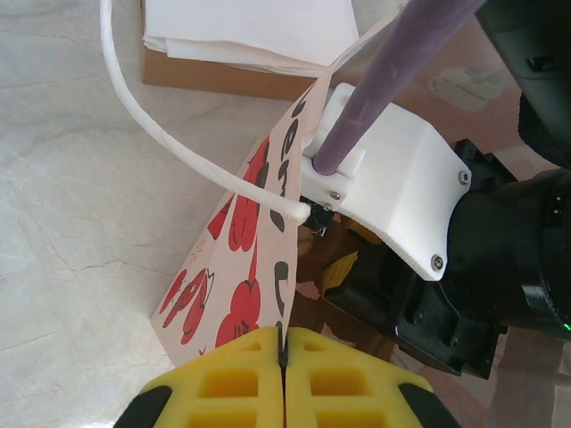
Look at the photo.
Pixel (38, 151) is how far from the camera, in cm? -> Roughly 28.6 cm from the viewpoint.
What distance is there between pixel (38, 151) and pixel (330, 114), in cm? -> roughly 27.2 cm
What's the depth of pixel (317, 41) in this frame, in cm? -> Around 33.6 cm.
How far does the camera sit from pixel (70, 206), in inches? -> The camera is 11.4 in from pixel (70, 206).
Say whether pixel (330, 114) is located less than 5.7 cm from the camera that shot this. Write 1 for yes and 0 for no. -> 0
